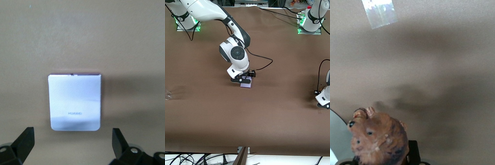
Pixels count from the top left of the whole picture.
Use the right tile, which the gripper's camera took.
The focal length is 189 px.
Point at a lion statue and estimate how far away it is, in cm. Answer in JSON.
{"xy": [380, 142], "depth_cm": 11.4}
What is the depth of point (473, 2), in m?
0.140
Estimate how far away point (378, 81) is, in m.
0.172
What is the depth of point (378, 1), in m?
0.150
